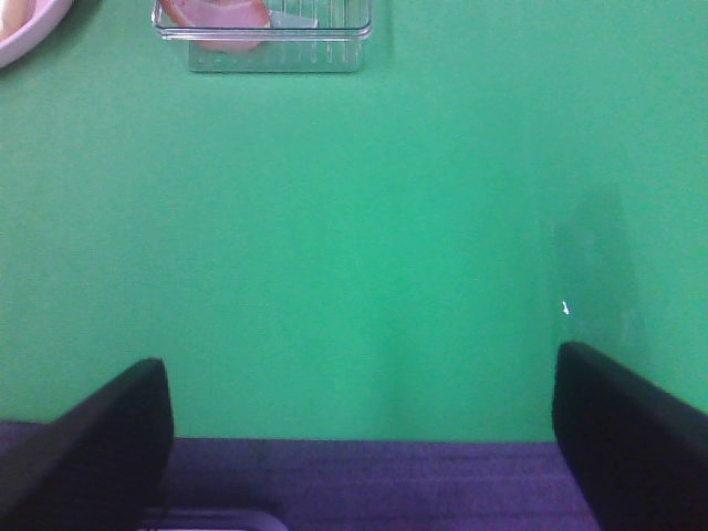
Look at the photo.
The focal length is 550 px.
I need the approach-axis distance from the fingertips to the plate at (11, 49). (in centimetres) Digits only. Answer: 28.5
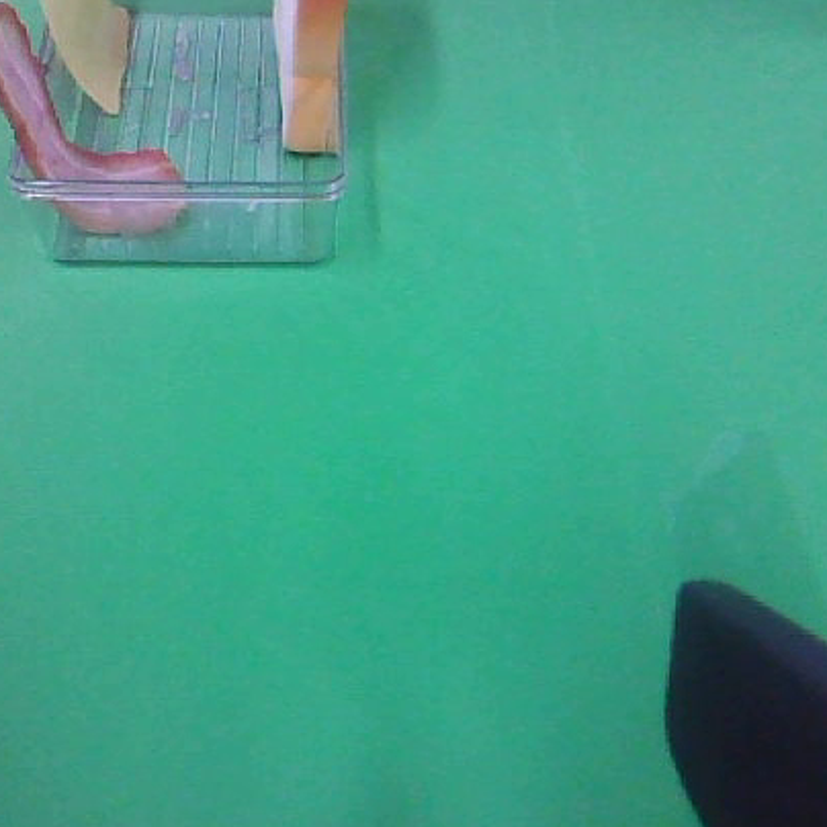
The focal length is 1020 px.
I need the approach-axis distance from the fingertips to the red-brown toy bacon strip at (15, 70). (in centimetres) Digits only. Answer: 32.2
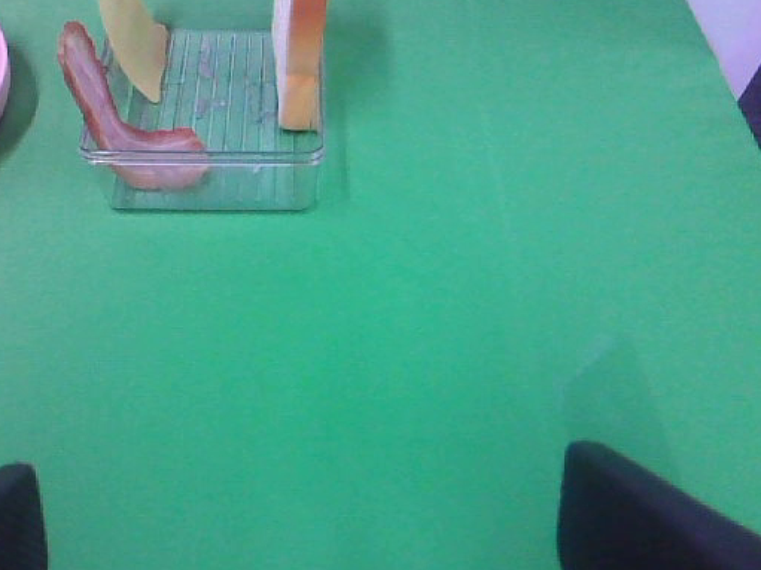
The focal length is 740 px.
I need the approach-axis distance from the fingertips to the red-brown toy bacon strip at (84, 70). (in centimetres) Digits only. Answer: 32.2
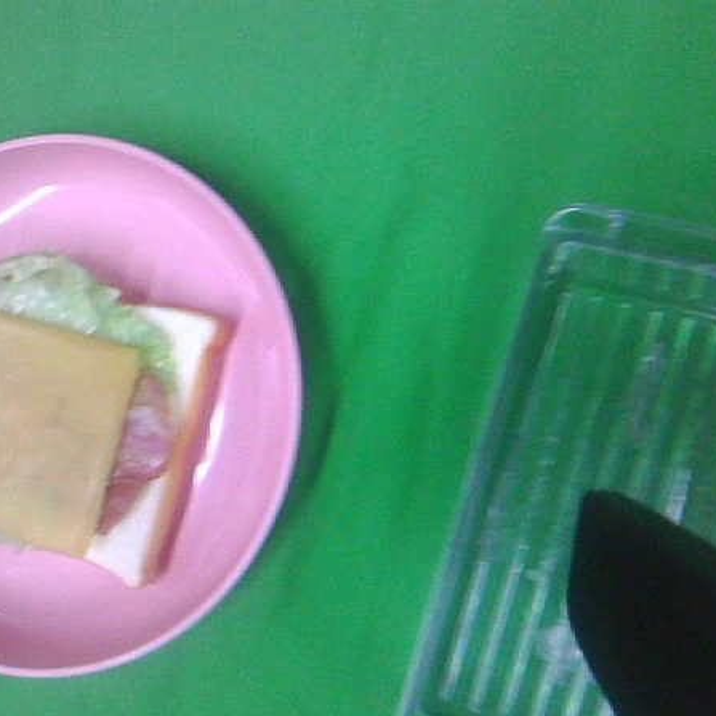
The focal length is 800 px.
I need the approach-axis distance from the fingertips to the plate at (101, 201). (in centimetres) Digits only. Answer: 24.4
